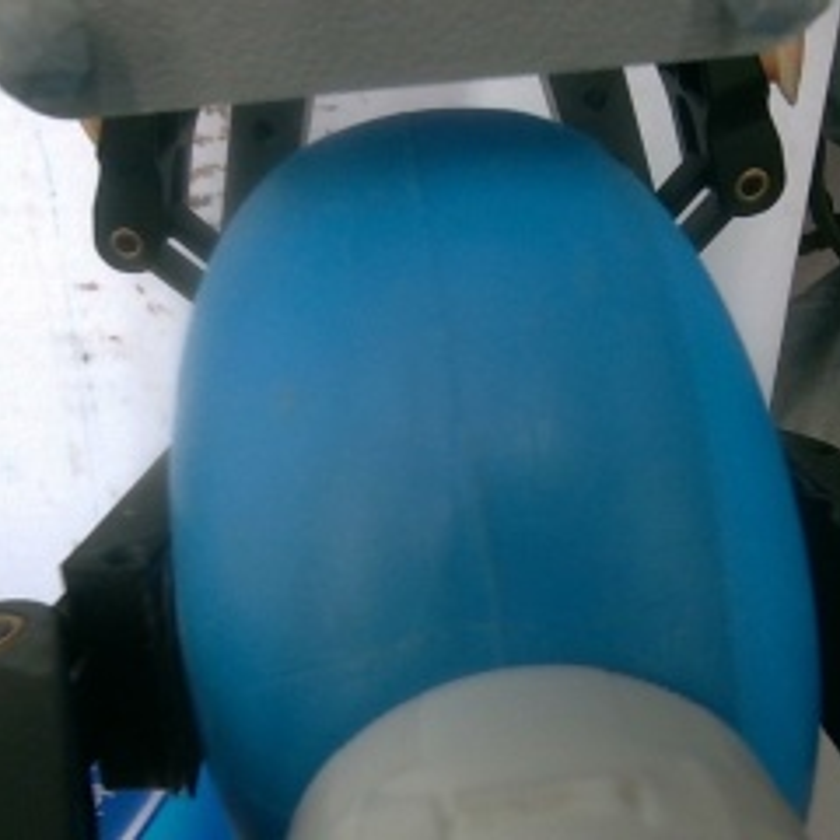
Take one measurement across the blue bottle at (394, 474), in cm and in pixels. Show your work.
True span ~ 5.6 cm
Opposite edges: (173, 474), (785, 474)
Span in the image = 785 - 173 = 612 px
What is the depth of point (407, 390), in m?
0.065
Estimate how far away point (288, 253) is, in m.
0.072
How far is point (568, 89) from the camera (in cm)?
9.0
